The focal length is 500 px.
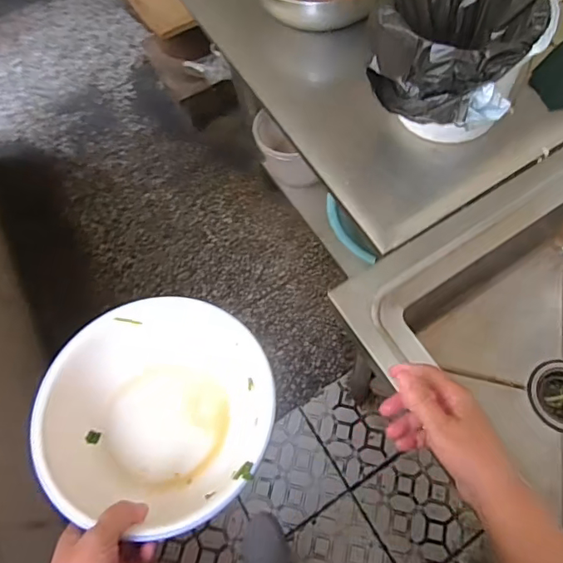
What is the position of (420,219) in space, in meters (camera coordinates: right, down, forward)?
(0.211, -0.096, 0.735)

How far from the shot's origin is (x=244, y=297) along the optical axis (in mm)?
1577

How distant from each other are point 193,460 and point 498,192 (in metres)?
0.569

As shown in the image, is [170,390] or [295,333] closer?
[170,390]

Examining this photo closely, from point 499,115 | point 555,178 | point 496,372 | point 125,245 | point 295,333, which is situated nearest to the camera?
point 499,115

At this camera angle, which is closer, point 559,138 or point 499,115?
point 499,115

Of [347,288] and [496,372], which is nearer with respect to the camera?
[347,288]

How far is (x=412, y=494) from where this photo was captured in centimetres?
132.0

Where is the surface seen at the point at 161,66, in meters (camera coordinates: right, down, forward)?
(-0.428, -0.782, 1.773)

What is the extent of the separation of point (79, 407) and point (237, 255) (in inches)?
44.15

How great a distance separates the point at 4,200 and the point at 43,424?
153.7 centimetres

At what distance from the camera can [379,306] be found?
2.299 feet

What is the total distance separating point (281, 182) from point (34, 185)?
919 millimetres

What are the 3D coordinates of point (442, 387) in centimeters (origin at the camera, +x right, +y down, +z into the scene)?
(14.8, 9.5, 46.1)

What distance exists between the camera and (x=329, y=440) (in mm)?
1387

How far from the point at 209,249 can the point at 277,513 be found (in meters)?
0.786

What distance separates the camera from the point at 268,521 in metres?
1.332

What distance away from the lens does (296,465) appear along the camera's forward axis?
1.372 metres

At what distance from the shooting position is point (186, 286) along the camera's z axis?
1612mm

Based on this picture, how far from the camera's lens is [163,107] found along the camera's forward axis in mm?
1902

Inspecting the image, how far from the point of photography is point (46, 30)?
213.6cm

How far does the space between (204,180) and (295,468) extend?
38.57 inches

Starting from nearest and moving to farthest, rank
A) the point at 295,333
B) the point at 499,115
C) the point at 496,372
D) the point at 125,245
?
the point at 499,115, the point at 496,372, the point at 295,333, the point at 125,245
